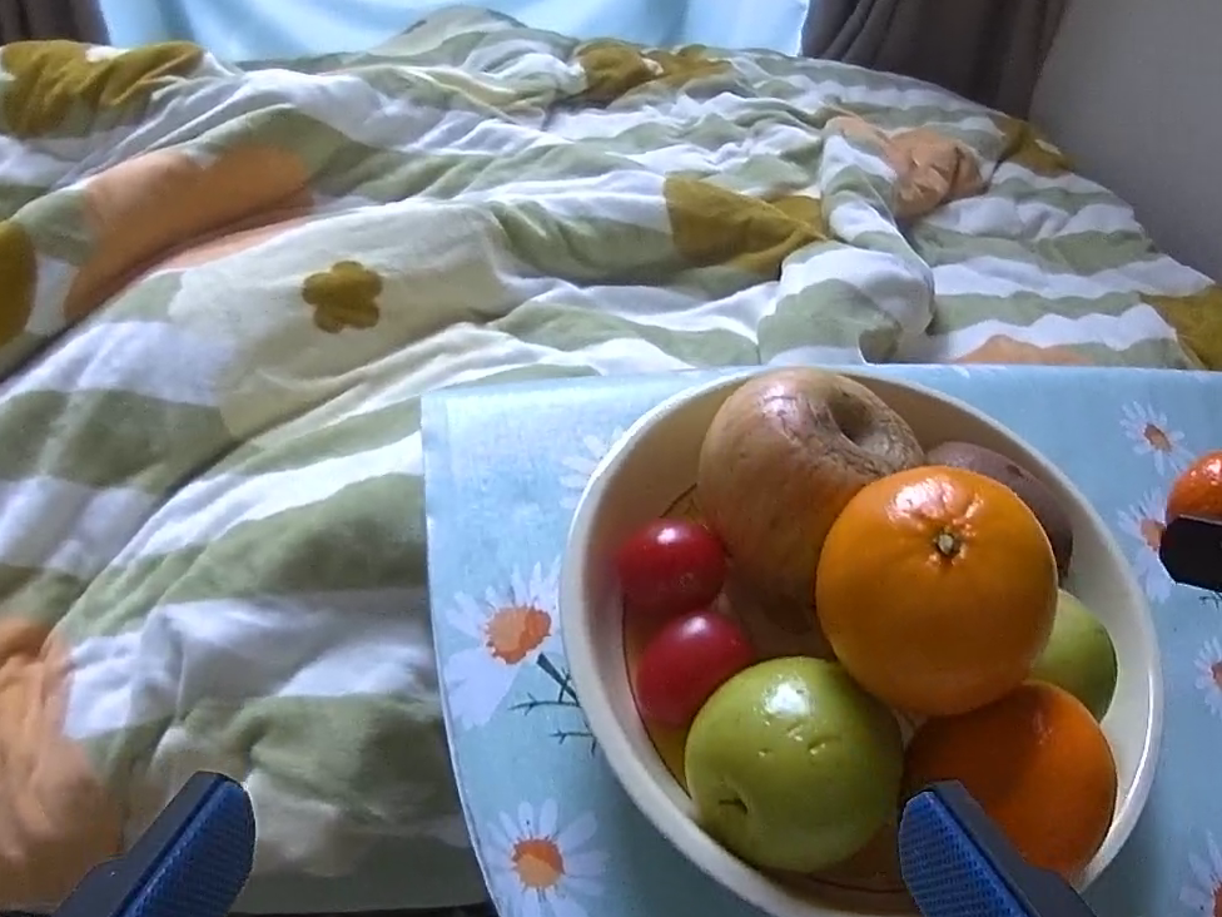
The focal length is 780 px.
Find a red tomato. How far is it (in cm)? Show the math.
Pixel: (672, 560)
Endpoints: (616, 566), (726, 566)
Apparent size = 726 − 616 = 110 px
Physical size ≈ 3.2 cm
Depth = focal length × physical size ÷ apparent size = 780 × 3.2 ÷ 110 = 22.7 cm
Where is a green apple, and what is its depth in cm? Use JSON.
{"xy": [790, 758], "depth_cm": 16.2}
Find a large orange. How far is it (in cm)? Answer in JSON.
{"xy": [937, 578], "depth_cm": 14.8}
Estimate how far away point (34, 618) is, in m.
0.442
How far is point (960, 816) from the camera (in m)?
0.096
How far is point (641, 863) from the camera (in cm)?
20.1
